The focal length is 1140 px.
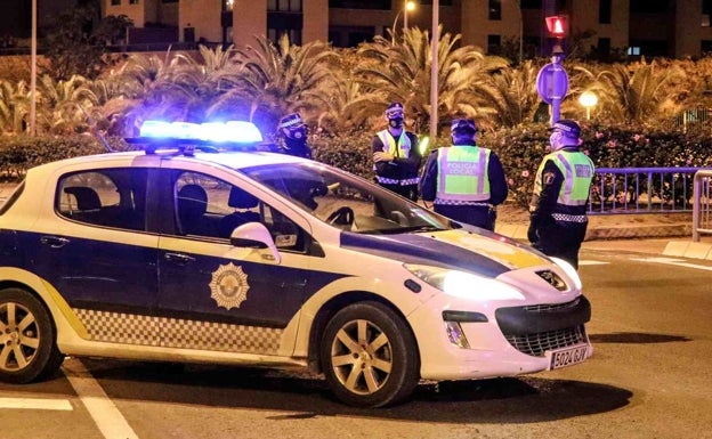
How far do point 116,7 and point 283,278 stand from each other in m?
73.5

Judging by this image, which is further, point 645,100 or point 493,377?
point 645,100

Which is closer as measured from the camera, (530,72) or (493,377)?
(493,377)

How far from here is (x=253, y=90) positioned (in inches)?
1320

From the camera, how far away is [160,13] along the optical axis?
244 feet

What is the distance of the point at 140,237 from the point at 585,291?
5.81 m

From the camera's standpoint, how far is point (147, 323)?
23.3 ft

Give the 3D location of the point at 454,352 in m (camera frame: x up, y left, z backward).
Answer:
(-0.74, -0.55, -6.35)

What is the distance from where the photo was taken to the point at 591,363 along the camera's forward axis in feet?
26.3

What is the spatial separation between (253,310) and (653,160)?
13.6m

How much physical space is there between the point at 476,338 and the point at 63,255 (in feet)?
8.96

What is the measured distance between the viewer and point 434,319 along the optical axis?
6.36 meters

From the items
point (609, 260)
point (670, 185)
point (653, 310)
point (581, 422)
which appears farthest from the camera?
point (670, 185)

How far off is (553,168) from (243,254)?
274cm

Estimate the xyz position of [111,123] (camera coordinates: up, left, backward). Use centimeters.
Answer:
(308, 788, -3678)

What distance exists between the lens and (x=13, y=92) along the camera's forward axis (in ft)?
157

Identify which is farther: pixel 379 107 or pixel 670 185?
pixel 379 107

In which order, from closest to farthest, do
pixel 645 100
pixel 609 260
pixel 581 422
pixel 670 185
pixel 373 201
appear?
pixel 581 422
pixel 373 201
pixel 609 260
pixel 670 185
pixel 645 100

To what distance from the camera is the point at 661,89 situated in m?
33.2

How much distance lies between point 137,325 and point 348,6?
6367 centimetres

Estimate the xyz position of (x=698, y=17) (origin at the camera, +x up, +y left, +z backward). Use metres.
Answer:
(12.77, -21.67, -72.25)

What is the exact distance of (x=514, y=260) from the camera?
685 cm

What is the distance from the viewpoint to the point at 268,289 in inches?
266
